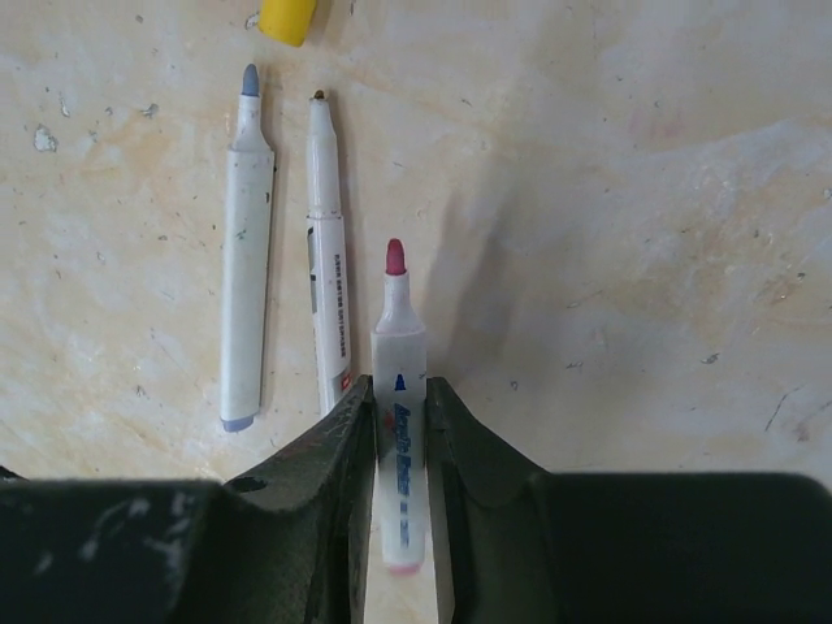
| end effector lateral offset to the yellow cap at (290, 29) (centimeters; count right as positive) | -2.5 |
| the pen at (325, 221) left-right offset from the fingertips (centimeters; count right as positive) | -2.0 |
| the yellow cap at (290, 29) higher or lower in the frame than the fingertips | higher |
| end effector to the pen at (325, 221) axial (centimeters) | 2.4 |
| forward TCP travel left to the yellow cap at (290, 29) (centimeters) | 4.4 |
